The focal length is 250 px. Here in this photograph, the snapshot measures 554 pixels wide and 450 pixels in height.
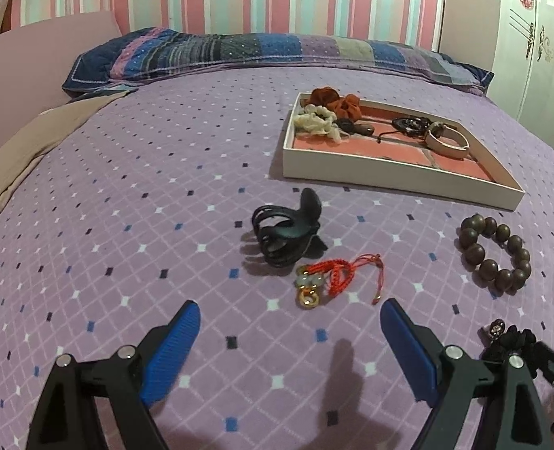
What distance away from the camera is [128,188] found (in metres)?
0.256

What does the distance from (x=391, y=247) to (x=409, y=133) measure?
0.276 metres

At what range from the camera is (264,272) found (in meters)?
0.173

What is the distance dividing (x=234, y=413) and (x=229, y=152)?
0.285m

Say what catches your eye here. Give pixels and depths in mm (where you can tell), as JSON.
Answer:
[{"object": "red cord charm", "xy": [334, 278]}, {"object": "pale bangle", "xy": [448, 142]}, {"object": "orange scrunchie", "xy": [335, 99], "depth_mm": 351}, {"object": "purple bedspread", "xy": [127, 192], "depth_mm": 249}, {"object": "tray", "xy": [390, 172], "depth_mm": 235}, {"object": "bead bracelet", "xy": [495, 255]}]

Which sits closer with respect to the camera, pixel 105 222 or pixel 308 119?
pixel 105 222

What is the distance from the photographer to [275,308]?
0.152m

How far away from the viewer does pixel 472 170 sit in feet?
0.975

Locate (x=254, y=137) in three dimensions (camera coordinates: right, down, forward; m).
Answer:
(-0.033, -0.127, 0.345)

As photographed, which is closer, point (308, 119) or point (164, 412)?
point (164, 412)

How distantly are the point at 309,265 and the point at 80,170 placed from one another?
38.9cm

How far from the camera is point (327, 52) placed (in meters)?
0.838

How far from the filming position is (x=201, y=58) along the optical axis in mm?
814

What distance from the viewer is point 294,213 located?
6.65 inches

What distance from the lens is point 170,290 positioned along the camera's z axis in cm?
16.0

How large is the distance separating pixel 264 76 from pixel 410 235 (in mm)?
728

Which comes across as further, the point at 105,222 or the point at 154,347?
the point at 105,222

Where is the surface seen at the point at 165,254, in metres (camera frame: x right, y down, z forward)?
(-0.089, 0.023, 0.184)
